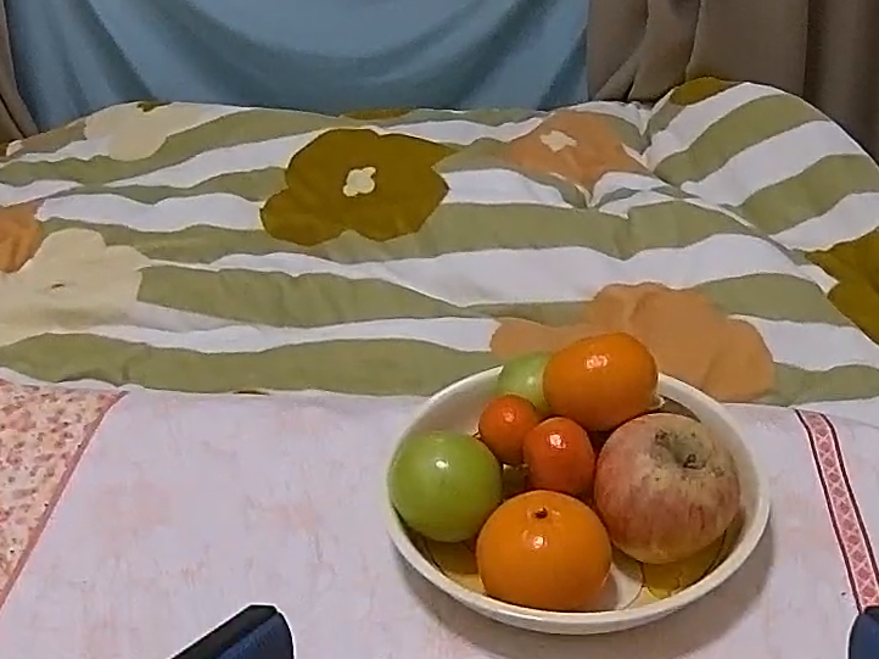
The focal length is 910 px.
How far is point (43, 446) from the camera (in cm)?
51.8
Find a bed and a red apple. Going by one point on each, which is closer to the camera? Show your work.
Bed: pixel (357, 262), depth ≈ 103.8 cm
Red apple: pixel (667, 487), depth ≈ 41.1 cm
Compare the depths: 41.1 < 103.8
Answer: red apple
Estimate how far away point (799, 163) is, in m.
1.192
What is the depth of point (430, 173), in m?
1.116
